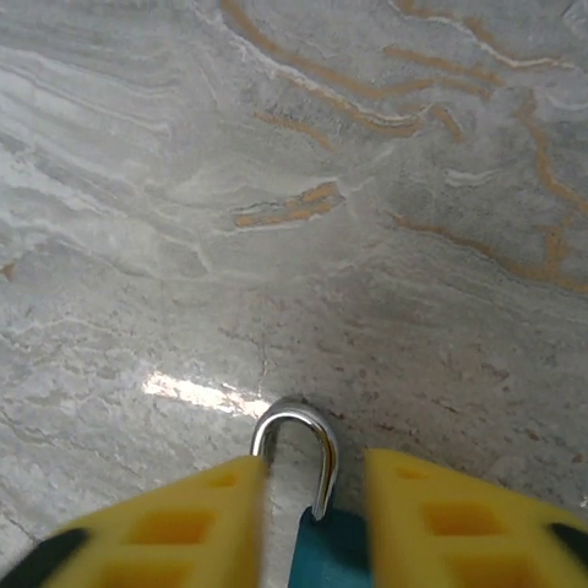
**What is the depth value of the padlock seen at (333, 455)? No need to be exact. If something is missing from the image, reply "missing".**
~4 inches

